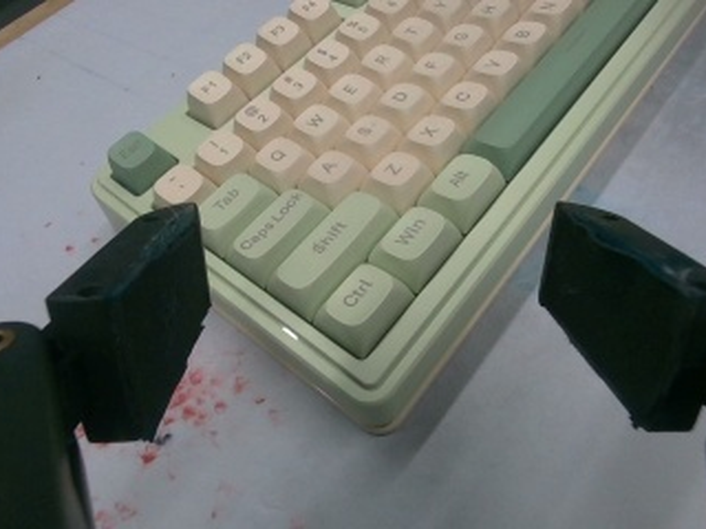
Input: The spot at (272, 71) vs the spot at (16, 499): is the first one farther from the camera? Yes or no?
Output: yes
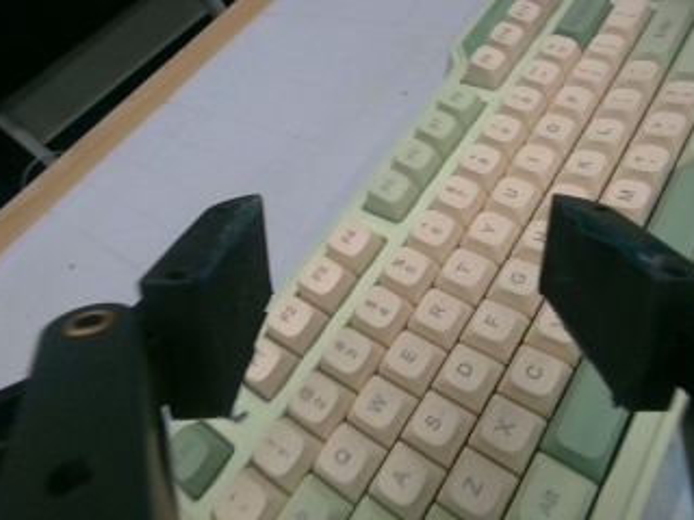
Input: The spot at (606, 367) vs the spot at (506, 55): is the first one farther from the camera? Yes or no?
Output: no
